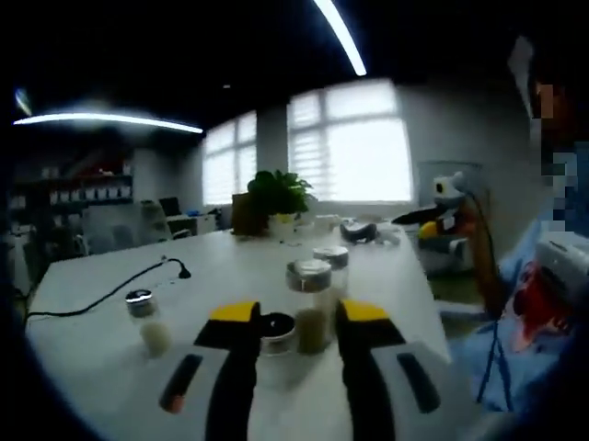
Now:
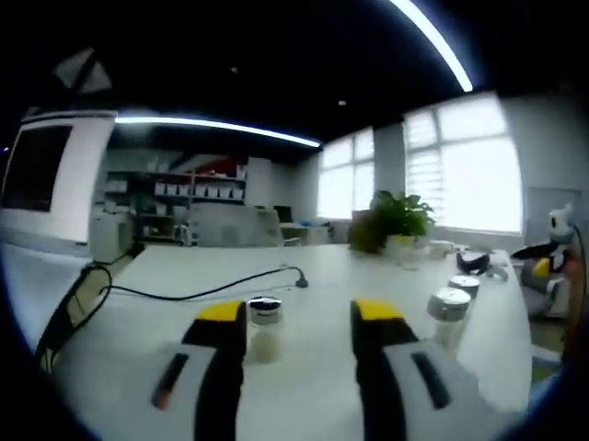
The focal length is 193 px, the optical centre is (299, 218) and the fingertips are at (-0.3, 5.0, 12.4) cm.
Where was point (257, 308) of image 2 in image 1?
[132, 302]
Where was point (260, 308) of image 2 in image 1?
[134, 301]
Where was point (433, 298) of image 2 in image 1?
[290, 271]
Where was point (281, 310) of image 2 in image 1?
[154, 300]
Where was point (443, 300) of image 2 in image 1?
[298, 272]
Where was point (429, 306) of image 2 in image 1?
[287, 280]
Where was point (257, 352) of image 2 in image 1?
[150, 347]
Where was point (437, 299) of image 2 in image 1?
[293, 272]
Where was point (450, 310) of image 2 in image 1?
[310, 280]
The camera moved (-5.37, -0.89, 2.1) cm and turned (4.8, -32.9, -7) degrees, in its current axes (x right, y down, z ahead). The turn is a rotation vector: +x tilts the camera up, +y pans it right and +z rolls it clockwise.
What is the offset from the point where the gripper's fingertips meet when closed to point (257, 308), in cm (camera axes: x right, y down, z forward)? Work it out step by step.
In image 1: (132, 302)
Lens distortion: too large to triangulate
Estimated depth ≈ 21.1 cm
Right of the camera ≈ -5.2 cm
Down from the camera ≈ 10.9 cm
From the fingertips = (right, down, depth) - fingertips = (-5.2, 10.9, 21.1) - (-0.3, 5.0, 12.4) = (-4.9, 5.9, 8.7) cm
Would the fingertips close on that exact spot? no
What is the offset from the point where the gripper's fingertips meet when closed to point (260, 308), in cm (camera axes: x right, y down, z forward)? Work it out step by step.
In image 1: (134, 301)
Lens distortion: too large to triangulate
Estimated depth ≈ 21.2 cm
Right of the camera ≈ -4.7 cm
Down from the camera ≈ 10.9 cm
From the fingertips = (right, down, depth) - fingertips = (-4.7, 10.9, 21.2) - (-0.3, 5.0, 12.4) = (-4.4, 5.9, 8.8) cm
Would the fingertips close on that exact spot? no
